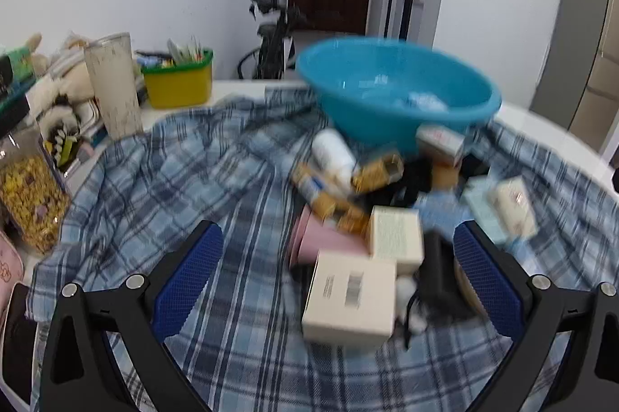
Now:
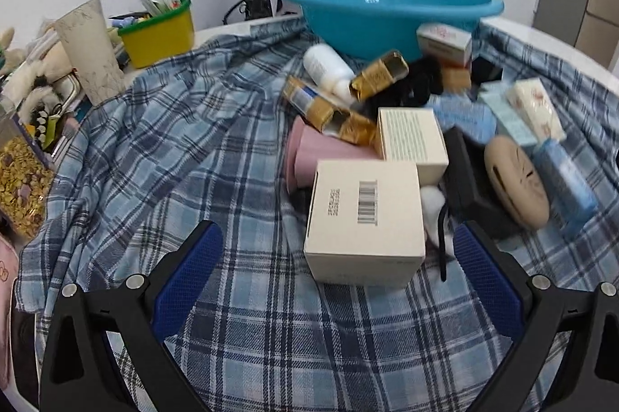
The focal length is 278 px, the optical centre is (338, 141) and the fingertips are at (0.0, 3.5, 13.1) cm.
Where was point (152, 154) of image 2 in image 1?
[169, 207]
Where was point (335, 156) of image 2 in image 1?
[333, 247]
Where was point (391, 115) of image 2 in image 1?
[382, 215]
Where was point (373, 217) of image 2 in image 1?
[357, 301]
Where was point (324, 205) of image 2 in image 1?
[320, 288]
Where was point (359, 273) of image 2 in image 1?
[340, 339]
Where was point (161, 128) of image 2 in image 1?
[178, 183]
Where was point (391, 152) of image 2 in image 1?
[378, 247]
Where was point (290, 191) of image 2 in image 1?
[291, 266]
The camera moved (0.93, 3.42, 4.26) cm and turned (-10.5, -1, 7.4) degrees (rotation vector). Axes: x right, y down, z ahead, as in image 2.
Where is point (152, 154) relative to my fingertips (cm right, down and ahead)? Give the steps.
In image 1: (169, 207)
Lens distortion: too large to triangulate
Estimated depth ≈ 22.5 cm
Right of the camera ≈ -18.0 cm
Down from the camera ≈ 1.2 cm
From the fingertips = (right, down, depth) - fingertips = (-18.0, 1.2, 22.5) - (0.0, 3.5, 13.1) = (-18.0, -2.3, 9.4) cm
If I closed now, would that point be between the fingertips? no
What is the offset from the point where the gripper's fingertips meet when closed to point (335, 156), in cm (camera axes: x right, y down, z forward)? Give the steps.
In image 1: (333, 247)
Lens distortion: too large to triangulate
Estimated depth ≈ 18.2 cm
Right of the camera = (x - centre x) · depth / focal length = (335 - 338) · 18.2 / 278 = -0.2 cm
Down from the camera = (y - centre y) · depth / focal length = (156 - 141) · 18.2 / 278 = 1.0 cm
From the fingertips = (right, down, depth) - fingertips = (-0.2, 1.0, 18.2) - (0.0, 3.5, 13.1) = (-0.2, -2.5, 5.1) cm
If I closed now, would that point be between the fingertips? no
